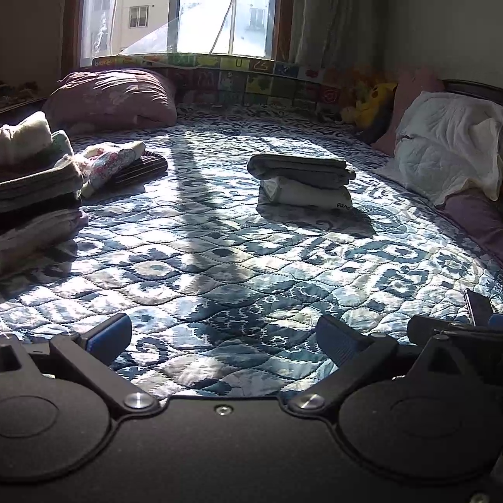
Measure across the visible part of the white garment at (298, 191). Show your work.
Actual size ≈ 21.8 cm
Endpoints: (261, 187), (351, 199)
Size in the image = √((351 - 261)² + (199 - 187)²) = 91 px
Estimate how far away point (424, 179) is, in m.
0.84
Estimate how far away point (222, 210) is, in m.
0.60
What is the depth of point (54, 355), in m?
0.08
